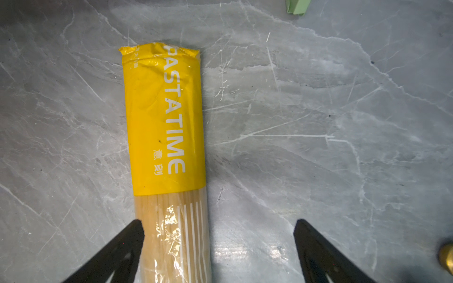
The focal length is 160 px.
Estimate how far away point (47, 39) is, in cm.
21.0
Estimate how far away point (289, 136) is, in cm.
17.4
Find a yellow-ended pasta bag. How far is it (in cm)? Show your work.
Position in the image: (161, 68)
Edge pixels: (131, 166), (204, 161)
Size in pixels = sqrt((204 - 131)^2 + (166 - 161)^2) = 73 px
True size: about 7.1 cm
Depth = focal length * true size / size in pixels = 160 * 7.1 / 73 = 15.6 cm
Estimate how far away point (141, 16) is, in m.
0.20
